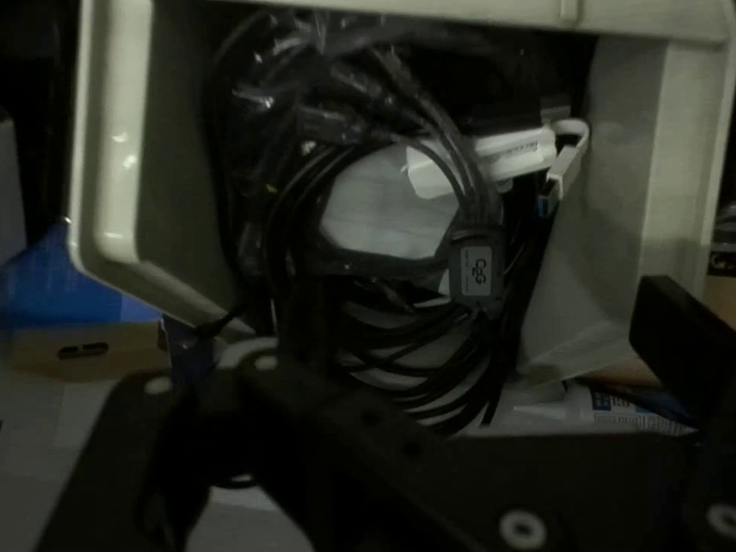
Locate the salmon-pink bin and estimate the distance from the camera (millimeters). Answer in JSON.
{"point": null, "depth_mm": null}
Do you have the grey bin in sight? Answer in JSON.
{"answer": true}
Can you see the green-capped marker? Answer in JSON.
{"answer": false}
